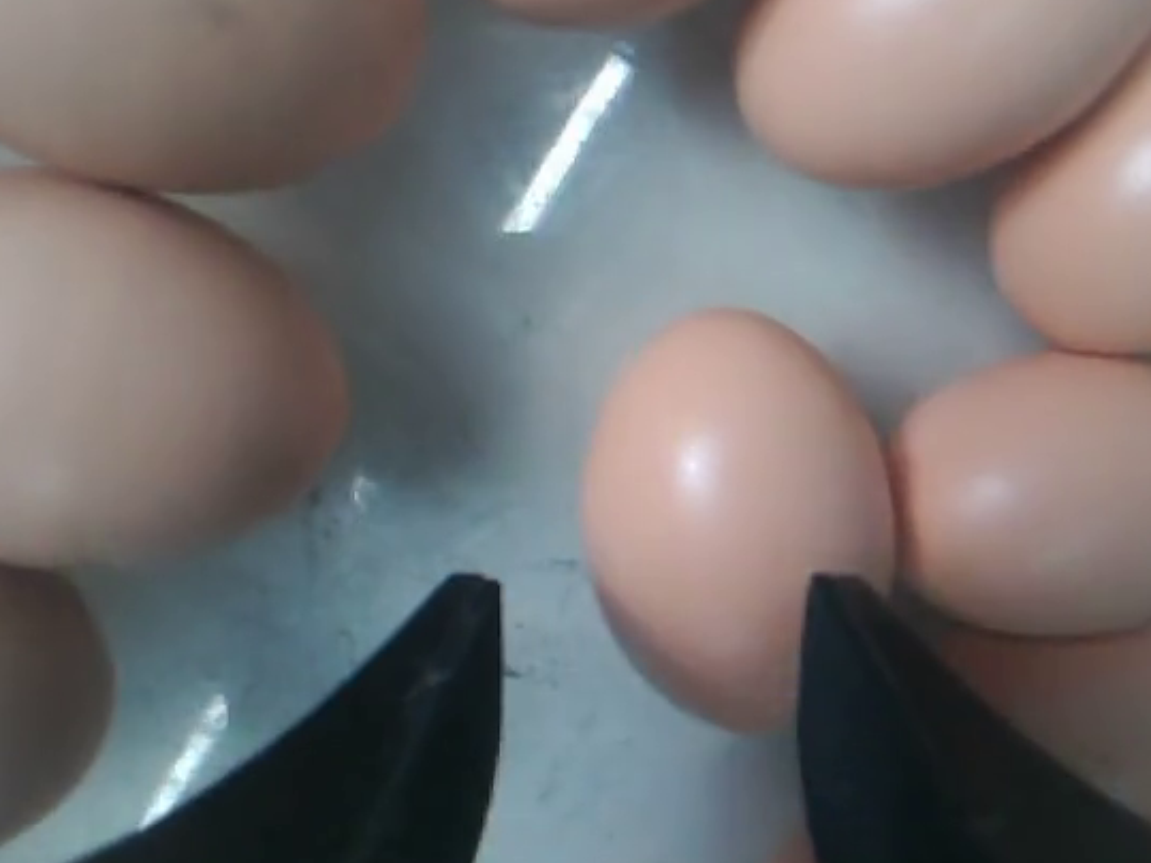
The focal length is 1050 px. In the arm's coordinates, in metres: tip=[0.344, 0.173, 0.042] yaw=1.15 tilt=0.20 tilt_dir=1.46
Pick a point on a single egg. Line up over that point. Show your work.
Single egg: pixel (735, 509)
Spot straight below the gripper: (648, 617)
Gap right in the image: about 0.009 m
Gap up in the image: about 0.014 m
Image right, in the arm's axes = (cos(yaw), sin(yaw)) = (cos(1.15), sin(1.15)) = (0.408, 0.913)
Image up, in the arm's axes = (-sin(yaw), cos(yaw)) = (-0.913, 0.408)
Move = gap right * image right + gap up * image up = 0.009 * (0.408, 0.913) + 0.014 * (-0.913, 0.408) = (-0.009, 0.014) m
Target = tip + move = (0.344, 0.173) + (-0.009, 0.014) = (0.335, 0.187) m
Distance to move = sqrt((-0.009)^2 + 0.014^2) = 0.017 m
Already lined up (within 0.02 m)? 0.017 < 0.02, so yes
